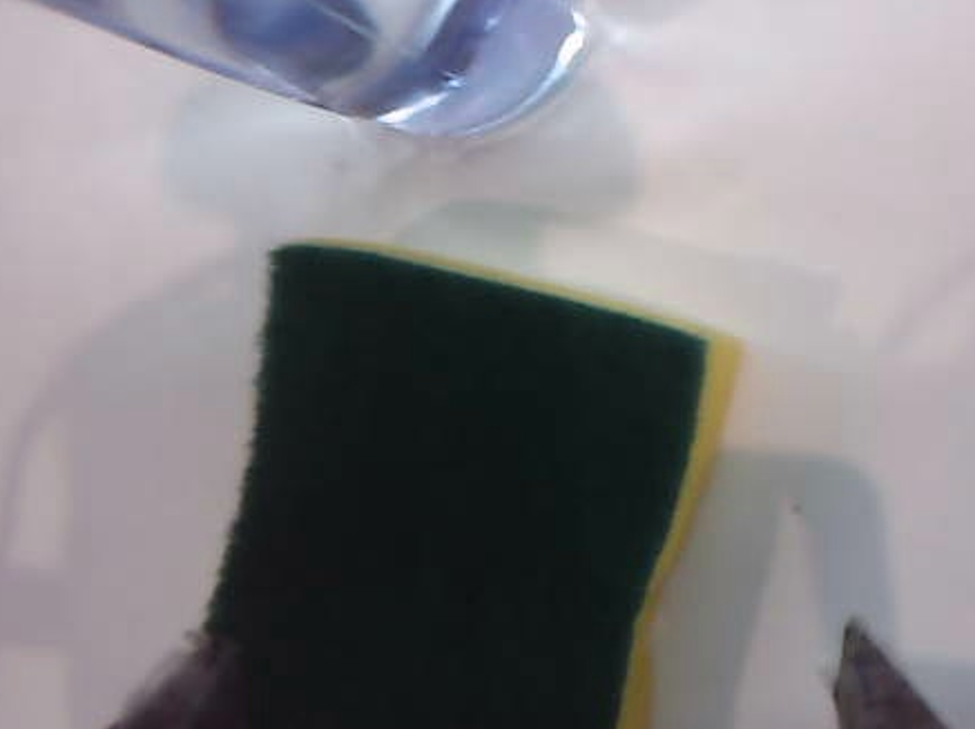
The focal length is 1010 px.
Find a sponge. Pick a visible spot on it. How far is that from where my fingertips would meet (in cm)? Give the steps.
Where the fingertips would meet: at (545, 639), depth ≈ 9.6 cm
Sponge: at (480, 453), depth ≈ 15.0 cm
Ahead = object depth - fingertip depth = 15.0 - 9.6 = 5.4 cm
Right of the fingertips ≈ -1.5 cm
Down from the fingertips ≈ -0.6 cm
Straight-line distance = √(ahead² + right² + down²) = √(5.4² + (-1.5)² + (-0.6)²) = 5.6 cm
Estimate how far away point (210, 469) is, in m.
0.19
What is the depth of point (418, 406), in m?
0.15
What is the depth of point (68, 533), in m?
0.20
